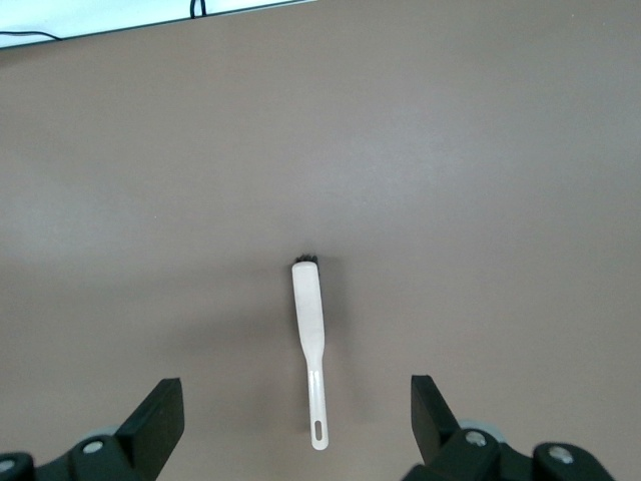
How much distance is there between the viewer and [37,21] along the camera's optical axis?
23.66 inches

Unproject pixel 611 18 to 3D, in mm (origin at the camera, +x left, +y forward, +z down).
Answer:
(-428, 571, -332)

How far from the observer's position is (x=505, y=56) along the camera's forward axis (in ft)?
1.913

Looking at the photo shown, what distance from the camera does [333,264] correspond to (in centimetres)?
62.4

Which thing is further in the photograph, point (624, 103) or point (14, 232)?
point (14, 232)

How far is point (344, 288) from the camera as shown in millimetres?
627

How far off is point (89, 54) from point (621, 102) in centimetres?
82.6

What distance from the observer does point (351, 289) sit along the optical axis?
627 mm

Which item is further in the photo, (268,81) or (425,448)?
(268,81)

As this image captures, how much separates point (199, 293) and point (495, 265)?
48.0 centimetres

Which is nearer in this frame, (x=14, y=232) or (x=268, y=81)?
(x=268, y=81)

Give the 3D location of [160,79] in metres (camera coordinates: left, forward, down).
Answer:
(0.256, 0.606, -0.256)

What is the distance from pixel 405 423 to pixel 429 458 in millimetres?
620

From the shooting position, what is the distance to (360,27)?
58.7 cm

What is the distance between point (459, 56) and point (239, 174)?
38.3 centimetres

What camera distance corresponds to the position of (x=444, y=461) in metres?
0.095

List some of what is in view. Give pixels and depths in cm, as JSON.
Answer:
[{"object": "brush", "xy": [307, 337], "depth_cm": 59.5}]

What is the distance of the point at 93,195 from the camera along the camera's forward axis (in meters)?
0.628
